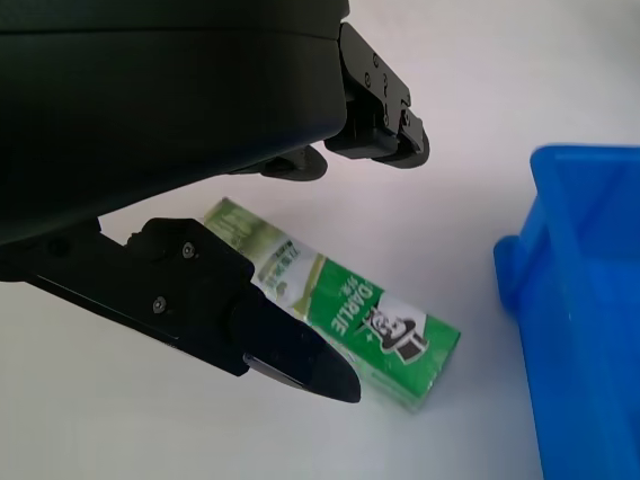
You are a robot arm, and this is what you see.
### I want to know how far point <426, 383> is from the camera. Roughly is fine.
~17 centimetres

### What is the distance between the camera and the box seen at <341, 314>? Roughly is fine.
~19 centimetres

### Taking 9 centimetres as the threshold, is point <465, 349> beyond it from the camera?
Yes

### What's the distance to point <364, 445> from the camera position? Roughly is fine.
~20 centimetres

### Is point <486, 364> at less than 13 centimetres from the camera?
No

